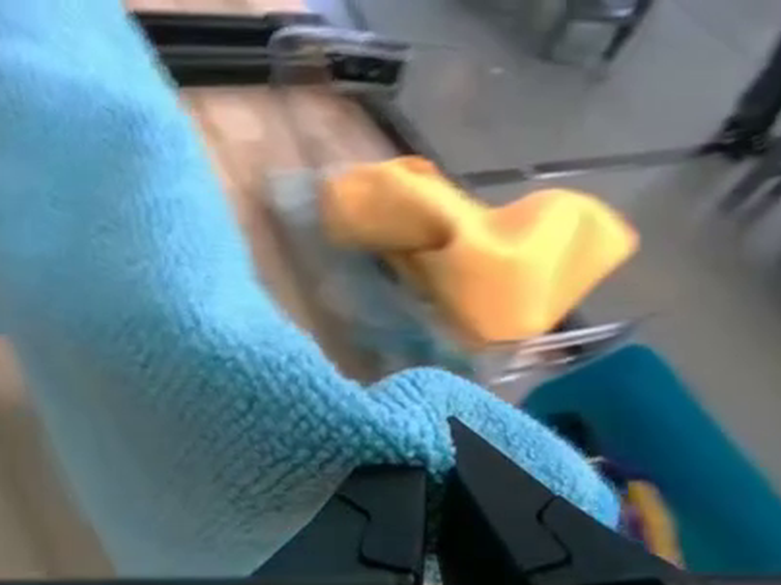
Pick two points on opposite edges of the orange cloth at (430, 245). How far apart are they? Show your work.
Actual span: about 16.0 cm
Edge pixels: (327, 223), (598, 282)
Span in the image = sqrt((598 - 327)^2 + (282 - 223)^2) = 277 px
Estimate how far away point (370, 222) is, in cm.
33.3
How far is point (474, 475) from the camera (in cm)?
8.1
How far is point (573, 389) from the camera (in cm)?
37.8
